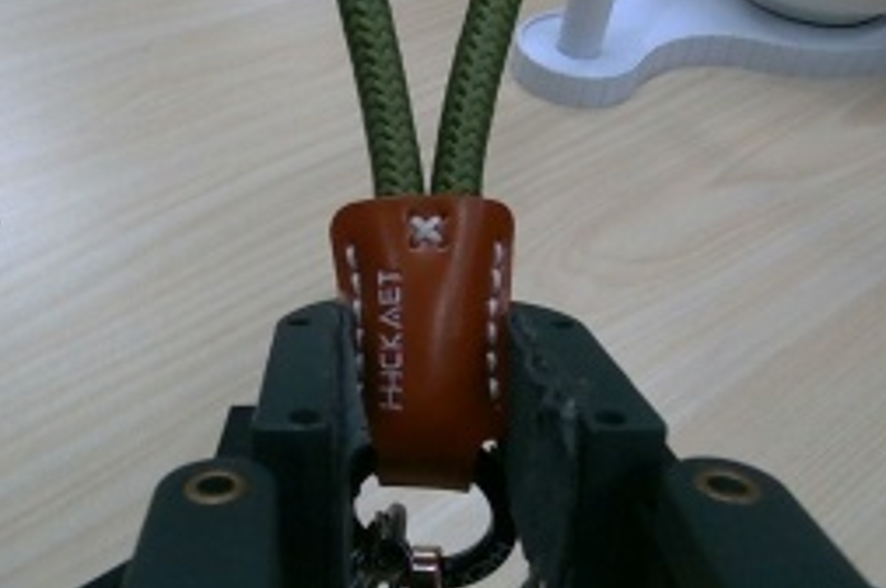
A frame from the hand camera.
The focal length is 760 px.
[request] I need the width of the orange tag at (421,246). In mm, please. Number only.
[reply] 19
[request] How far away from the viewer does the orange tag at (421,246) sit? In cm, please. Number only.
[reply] 9.5
